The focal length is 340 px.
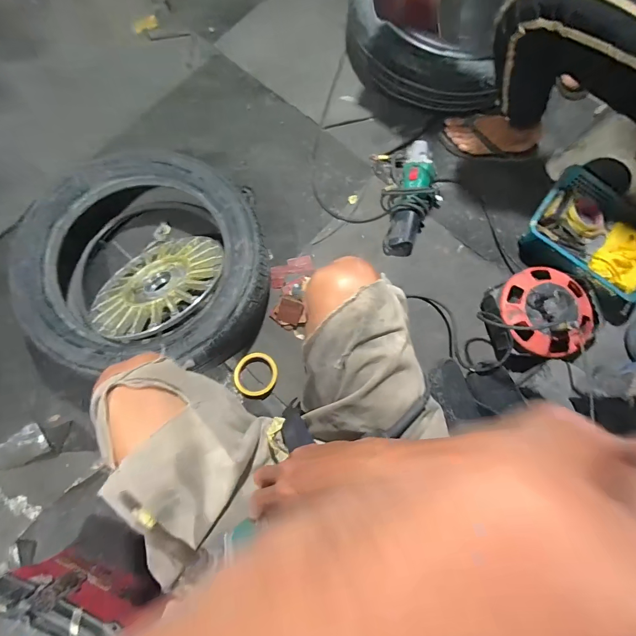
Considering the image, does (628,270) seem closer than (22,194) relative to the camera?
Yes

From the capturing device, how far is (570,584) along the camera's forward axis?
0.616 m

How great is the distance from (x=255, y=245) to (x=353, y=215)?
1.034 feet

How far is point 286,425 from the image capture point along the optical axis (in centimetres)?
50.9

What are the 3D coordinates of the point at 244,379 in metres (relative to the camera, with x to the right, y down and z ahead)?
(-0.170, 0.141, 0.791)

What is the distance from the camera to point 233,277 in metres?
0.691

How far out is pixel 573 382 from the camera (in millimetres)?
710

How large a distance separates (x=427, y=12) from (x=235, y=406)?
813mm

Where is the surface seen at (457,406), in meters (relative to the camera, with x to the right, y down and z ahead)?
(0.314, 0.198, 0.772)

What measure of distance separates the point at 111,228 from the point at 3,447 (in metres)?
0.548

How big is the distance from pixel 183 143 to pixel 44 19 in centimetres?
71.1

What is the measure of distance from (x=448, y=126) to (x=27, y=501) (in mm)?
1380

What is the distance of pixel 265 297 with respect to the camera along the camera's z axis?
2.708 ft

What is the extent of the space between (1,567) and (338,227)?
1.086 metres

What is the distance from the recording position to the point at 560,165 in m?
0.897

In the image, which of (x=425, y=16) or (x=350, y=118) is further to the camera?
(x=350, y=118)

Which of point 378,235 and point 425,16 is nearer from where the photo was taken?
point 425,16

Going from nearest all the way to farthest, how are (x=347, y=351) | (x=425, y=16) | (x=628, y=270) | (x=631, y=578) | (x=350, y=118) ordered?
(x=347, y=351)
(x=631, y=578)
(x=425, y=16)
(x=628, y=270)
(x=350, y=118)

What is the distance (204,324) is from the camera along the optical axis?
0.667 m

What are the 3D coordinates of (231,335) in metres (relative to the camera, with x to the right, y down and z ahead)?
(-0.179, 0.036, 0.705)

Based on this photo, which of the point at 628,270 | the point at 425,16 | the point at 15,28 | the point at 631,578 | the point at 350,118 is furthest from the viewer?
the point at 15,28

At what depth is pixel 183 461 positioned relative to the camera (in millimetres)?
384

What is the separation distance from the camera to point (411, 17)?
0.683m
